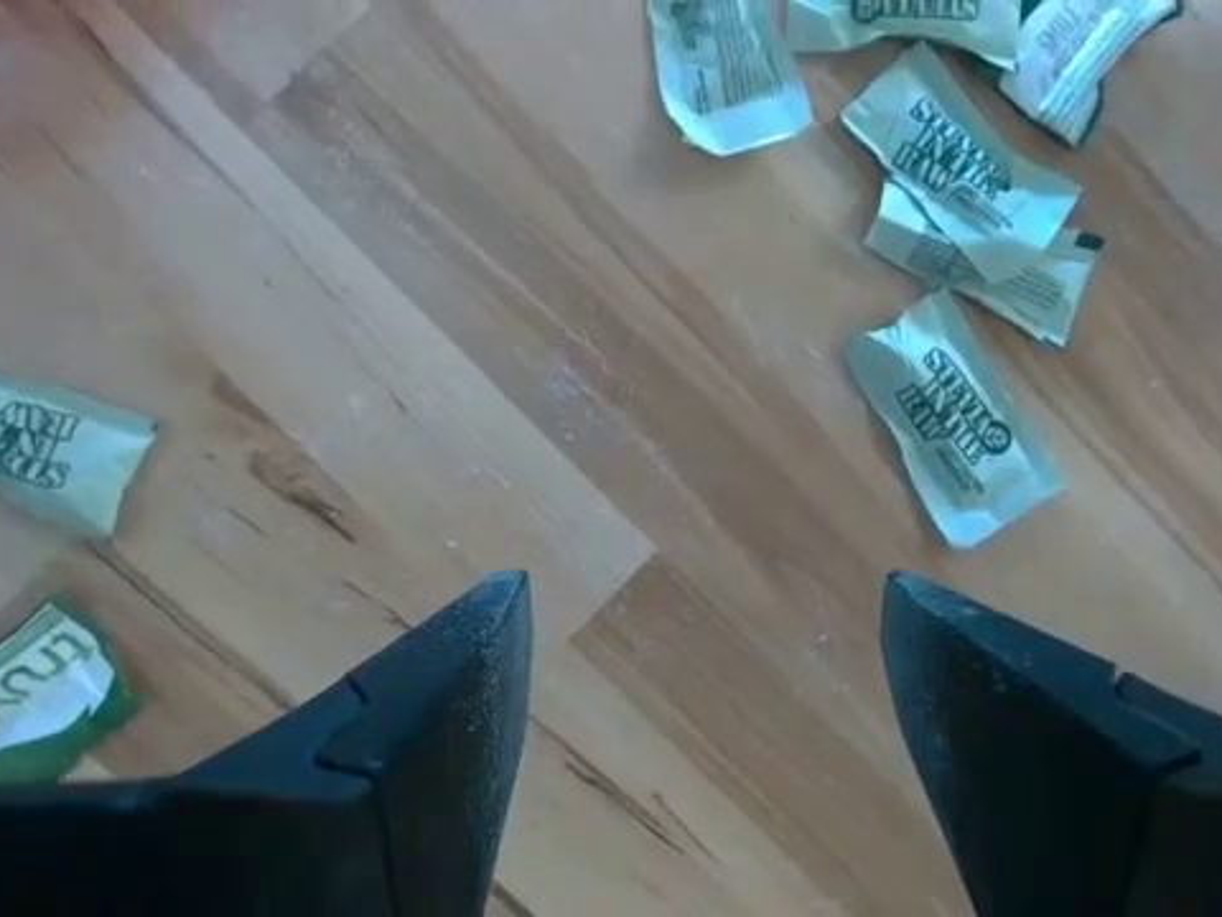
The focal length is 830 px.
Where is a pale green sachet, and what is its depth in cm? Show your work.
Pixel: (986, 472)
Edge pixels: (891, 326), (1013, 520)
Size in pixels = √((1013 − 891)² + (520 − 326)²) = 229 px
Actual size ≈ 6.0 cm
Depth = focal length × actual size ÷ size in pixels = 830 × 6.0 ÷ 229 = 21.7 cm
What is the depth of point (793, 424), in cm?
21.2
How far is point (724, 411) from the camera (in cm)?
21.0
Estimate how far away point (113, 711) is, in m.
0.196
